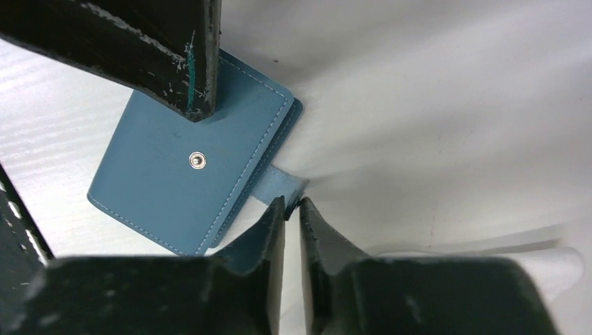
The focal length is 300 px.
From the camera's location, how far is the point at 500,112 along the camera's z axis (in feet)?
0.538

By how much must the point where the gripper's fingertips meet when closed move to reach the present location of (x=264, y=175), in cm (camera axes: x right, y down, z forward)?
(-1.6, -1.3, 2.3)

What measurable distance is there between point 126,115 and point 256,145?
0.218ft

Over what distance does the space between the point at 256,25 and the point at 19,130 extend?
0.148m

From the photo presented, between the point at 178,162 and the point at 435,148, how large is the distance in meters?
0.140

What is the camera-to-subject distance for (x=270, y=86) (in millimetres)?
142

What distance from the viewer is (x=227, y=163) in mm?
150

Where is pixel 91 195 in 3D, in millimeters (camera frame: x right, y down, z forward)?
(-108, 14, 159)

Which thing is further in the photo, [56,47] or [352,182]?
[352,182]

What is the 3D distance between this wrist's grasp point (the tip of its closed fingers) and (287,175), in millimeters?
28

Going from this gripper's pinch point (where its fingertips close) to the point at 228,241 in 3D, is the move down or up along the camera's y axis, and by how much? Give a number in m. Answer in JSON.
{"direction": "down", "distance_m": 0.028}

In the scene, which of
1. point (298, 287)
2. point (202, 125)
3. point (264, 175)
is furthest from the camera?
point (298, 287)

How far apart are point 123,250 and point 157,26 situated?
0.502ft

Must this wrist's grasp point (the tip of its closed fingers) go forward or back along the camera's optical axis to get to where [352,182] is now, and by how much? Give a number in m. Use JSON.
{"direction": "forward", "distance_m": 0.027}

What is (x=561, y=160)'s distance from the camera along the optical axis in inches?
6.73

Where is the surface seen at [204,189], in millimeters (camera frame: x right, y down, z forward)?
(-46, 11, 154)

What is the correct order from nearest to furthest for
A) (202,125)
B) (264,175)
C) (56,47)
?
(56,47)
(202,125)
(264,175)

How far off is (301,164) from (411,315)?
145mm

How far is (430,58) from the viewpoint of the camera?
15.7 cm

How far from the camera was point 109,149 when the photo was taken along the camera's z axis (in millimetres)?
153

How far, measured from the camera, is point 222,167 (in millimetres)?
151

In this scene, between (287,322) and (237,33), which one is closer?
(237,33)

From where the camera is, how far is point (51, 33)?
0.085 meters

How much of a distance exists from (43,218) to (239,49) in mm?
160

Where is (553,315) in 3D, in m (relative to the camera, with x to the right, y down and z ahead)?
(0.172, 0.098, 0.199)

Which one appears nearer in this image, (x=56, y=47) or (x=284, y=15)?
(x=56, y=47)

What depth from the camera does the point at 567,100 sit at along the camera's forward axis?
0.162 m
